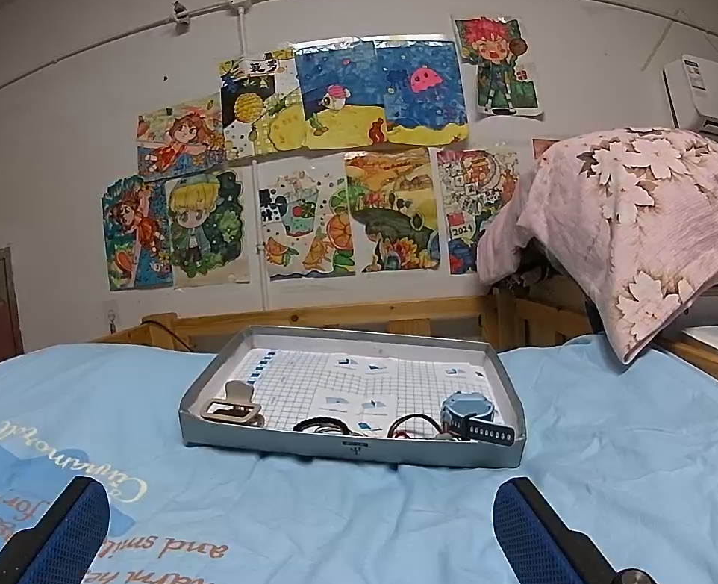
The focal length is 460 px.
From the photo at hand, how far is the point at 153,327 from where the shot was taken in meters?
1.299

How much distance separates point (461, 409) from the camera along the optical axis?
1.451ft

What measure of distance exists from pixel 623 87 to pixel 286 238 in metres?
1.298

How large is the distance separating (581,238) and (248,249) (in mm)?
992

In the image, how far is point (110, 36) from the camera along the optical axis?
133.3 centimetres

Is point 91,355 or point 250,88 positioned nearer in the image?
point 91,355

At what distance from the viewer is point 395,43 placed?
1.324 meters

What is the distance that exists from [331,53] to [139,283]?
0.980 metres

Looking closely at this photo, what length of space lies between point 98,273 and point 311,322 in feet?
2.525

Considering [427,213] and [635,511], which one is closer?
[635,511]

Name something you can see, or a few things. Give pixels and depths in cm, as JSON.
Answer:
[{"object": "pink floral blanket", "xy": [660, 213], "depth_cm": 55.9}]

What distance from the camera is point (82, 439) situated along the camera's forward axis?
1.314 feet

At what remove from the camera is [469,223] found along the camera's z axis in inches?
53.64

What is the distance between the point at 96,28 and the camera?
133.0 centimetres

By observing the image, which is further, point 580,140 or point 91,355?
point 580,140

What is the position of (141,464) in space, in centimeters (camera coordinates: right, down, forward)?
(-21.4, 16.8, 39.5)

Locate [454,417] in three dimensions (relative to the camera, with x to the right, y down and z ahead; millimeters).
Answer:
(94, 118, 426)

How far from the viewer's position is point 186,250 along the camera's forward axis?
138.6 cm
